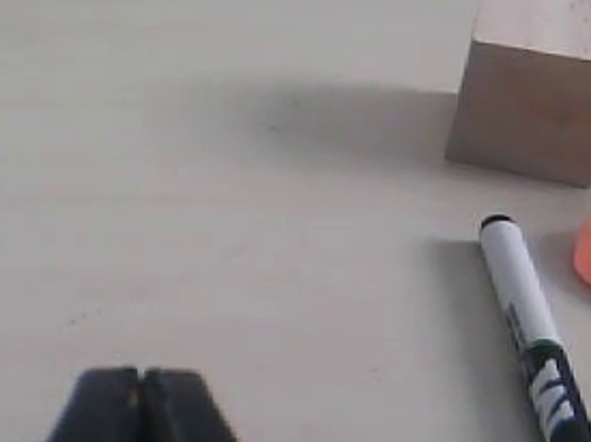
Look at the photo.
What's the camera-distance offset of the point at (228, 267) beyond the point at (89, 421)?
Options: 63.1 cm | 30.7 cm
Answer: 30.7 cm
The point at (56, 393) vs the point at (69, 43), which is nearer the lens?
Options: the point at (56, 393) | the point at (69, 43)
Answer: the point at (56, 393)
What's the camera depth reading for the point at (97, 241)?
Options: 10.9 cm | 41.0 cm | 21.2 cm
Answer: 41.0 cm
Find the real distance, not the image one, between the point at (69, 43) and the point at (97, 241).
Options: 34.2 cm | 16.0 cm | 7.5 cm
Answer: 16.0 cm
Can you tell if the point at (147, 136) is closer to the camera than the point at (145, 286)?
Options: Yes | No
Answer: No
